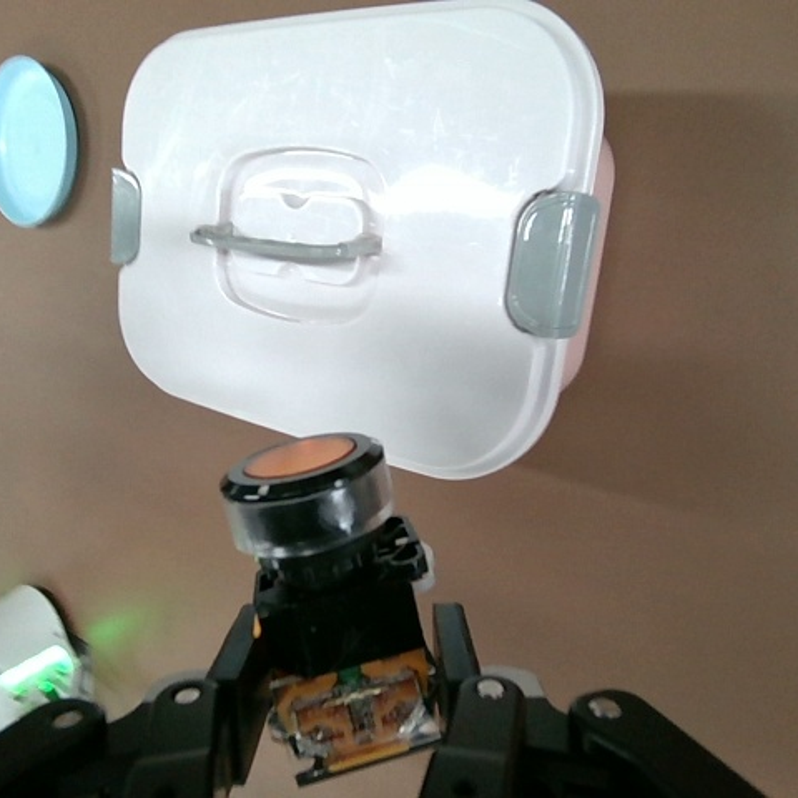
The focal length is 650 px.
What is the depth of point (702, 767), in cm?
9.3
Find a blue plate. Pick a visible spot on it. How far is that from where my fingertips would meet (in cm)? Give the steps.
Where the fingertips would meet: at (352, 635), depth ≈ 16.4 cm
Blue plate: at (27, 112), depth ≈ 74.7 cm
Forward = object depth - fingertip depth = 74.7 - 16.4 = 58.3 cm
Right of the fingertips ≈ -42.0 cm
Down from the fingertips ≈ -39.9 cm
Total distance = √(forward² + right² + down²) = √(58.3² + (-42.0)² + (-39.9)²) = 82.2 cm
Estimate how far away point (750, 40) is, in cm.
36.9
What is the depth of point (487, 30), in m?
0.298
